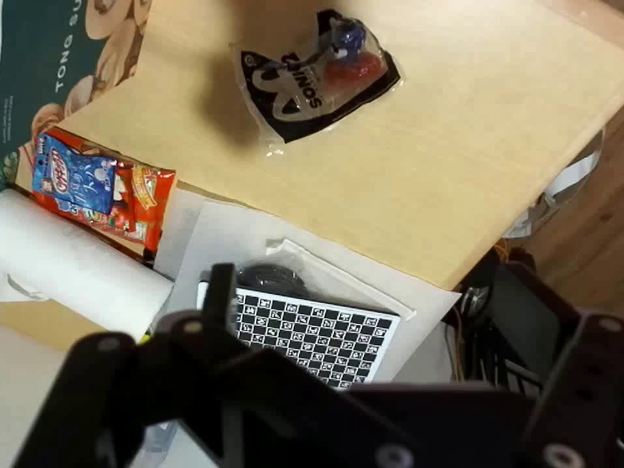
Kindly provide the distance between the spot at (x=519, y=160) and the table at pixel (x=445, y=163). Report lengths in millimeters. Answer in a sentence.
It's about 83 mm.
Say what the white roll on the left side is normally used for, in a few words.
Wiping up spills
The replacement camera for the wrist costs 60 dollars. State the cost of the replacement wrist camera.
60 dollars
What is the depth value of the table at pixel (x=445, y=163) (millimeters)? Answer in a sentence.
The camera is 593 mm from the table at pixel (x=445, y=163).
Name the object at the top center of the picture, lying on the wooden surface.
A toy in a plastic bag
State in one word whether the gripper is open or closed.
Open
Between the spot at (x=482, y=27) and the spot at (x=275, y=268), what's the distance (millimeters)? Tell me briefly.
roughly 397 mm
